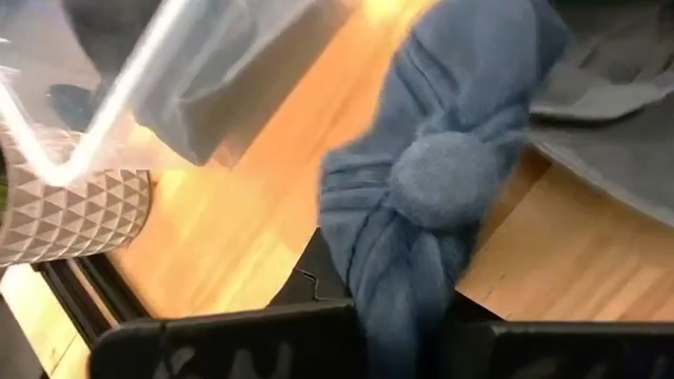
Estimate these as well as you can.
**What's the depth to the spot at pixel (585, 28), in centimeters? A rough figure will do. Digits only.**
22

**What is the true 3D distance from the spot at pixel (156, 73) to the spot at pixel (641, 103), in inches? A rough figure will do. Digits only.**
11

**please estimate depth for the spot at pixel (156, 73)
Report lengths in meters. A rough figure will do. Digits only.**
0.20

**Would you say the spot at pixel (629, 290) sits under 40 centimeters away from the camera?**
Yes

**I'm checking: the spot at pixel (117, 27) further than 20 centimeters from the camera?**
Yes

